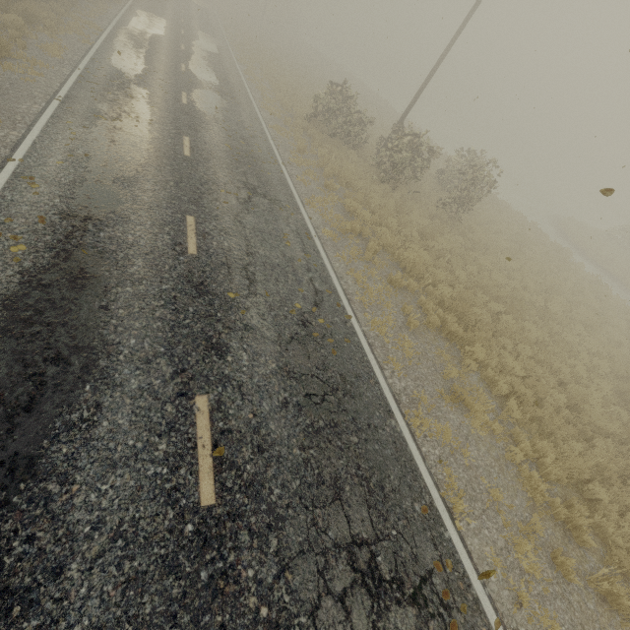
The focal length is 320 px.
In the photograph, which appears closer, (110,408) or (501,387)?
(110,408)

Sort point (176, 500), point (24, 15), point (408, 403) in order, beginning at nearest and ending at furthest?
point (176, 500), point (408, 403), point (24, 15)

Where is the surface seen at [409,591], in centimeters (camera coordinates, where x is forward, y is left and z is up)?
(414, -125, -363)

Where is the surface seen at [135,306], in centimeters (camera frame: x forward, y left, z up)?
(548, 313, 15)

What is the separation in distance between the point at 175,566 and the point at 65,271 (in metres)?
4.96

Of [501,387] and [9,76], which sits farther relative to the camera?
[9,76]

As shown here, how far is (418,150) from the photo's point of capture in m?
15.0

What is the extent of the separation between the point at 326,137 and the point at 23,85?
1301 cm

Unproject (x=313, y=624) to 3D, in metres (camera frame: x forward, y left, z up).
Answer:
(3.52, 0.02, -3.46)

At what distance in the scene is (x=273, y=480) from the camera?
4.38 metres

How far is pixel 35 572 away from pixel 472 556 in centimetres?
563

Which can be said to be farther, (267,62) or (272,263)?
(267,62)

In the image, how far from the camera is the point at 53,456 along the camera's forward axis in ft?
12.1

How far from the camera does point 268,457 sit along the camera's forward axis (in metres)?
4.58

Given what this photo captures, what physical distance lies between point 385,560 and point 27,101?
46.8 ft

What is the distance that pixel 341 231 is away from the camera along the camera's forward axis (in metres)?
10.9

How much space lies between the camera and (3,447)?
360 centimetres

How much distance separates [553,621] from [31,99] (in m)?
16.9

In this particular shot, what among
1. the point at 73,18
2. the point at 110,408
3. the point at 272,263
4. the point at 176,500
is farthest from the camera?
the point at 73,18

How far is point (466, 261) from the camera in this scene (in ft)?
42.5

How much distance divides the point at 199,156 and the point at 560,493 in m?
13.2

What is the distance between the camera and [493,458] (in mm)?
6539

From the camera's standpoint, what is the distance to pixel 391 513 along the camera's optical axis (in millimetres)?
4746
